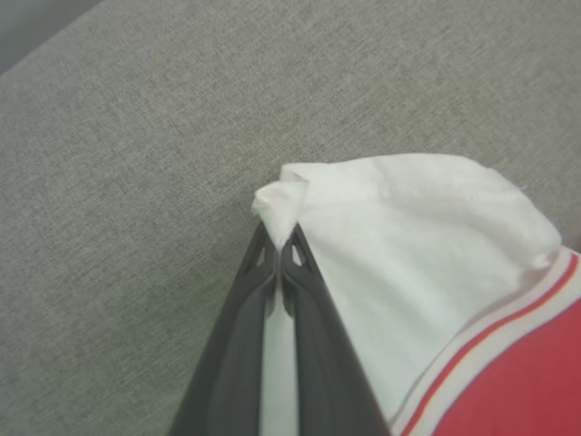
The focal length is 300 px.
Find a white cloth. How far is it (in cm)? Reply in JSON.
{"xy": [433, 241], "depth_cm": 11.2}
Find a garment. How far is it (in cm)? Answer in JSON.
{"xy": [457, 282], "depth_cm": 11.2}
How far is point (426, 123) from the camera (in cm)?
12.3
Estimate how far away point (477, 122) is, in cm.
12.4
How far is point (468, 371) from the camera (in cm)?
11.4
